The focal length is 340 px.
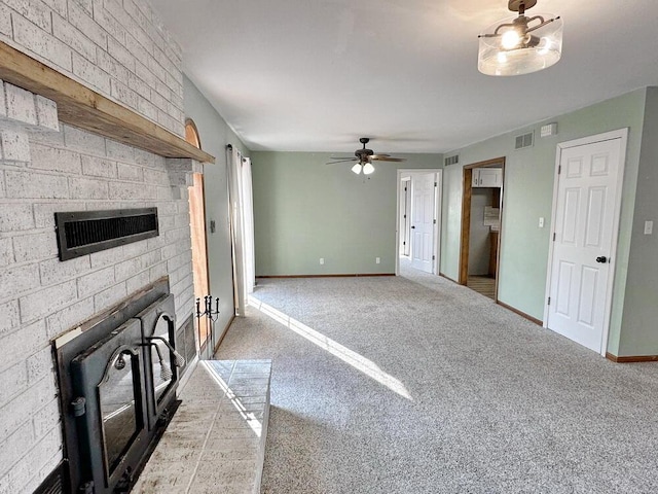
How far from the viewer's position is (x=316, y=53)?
2.11 metres

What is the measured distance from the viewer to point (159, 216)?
1757 mm

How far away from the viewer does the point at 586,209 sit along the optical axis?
333cm

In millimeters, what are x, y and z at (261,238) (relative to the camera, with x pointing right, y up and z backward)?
(-1258, 163, -6336)

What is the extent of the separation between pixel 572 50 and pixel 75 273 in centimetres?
284

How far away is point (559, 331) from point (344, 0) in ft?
12.6

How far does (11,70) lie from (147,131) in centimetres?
56

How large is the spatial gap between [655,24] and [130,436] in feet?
10.5

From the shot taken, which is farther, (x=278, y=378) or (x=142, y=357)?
(x=278, y=378)

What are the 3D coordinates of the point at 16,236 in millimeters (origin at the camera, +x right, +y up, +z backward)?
(-787, 27, -855)

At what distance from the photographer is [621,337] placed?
9.95ft

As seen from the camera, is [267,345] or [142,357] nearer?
[142,357]

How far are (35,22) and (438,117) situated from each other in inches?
141

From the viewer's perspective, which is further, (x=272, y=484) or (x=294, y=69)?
(x=294, y=69)

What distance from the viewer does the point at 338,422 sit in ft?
7.30

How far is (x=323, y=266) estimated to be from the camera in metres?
6.53

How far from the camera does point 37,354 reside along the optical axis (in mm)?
914

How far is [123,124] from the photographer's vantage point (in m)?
1.05

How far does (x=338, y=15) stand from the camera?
1692 millimetres

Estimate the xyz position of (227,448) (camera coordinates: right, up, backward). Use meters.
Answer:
(-0.47, -0.92, -1.56)

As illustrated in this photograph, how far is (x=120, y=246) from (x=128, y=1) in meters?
1.02

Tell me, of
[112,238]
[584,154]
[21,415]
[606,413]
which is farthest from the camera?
[584,154]

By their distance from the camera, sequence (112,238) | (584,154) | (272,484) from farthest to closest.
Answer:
(584,154) > (272,484) > (112,238)
